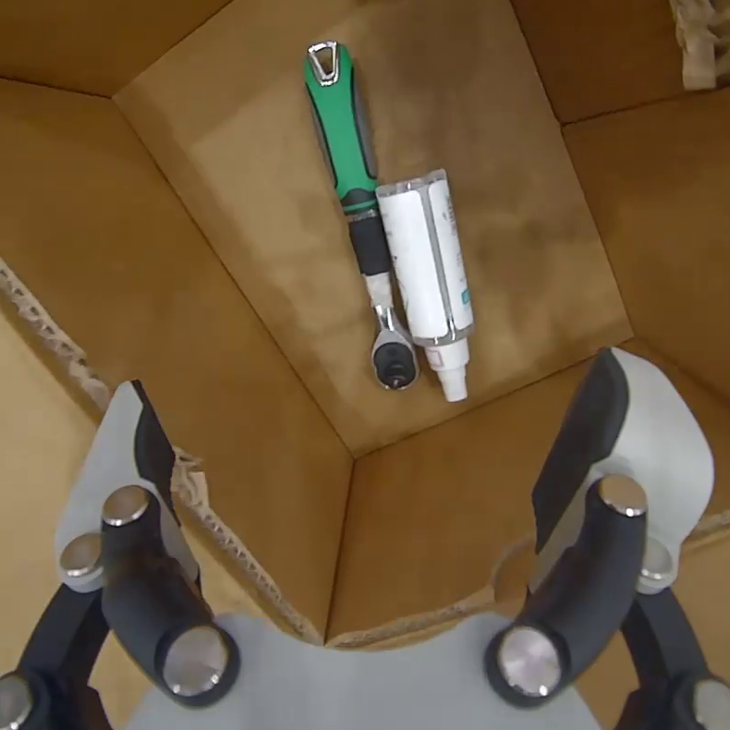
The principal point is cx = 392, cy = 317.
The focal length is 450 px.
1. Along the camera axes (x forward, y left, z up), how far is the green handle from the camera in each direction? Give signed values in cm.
(23.6, 3.3, 13.6)
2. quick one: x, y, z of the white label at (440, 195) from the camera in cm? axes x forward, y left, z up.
(24.4, -2.8, 7.1)
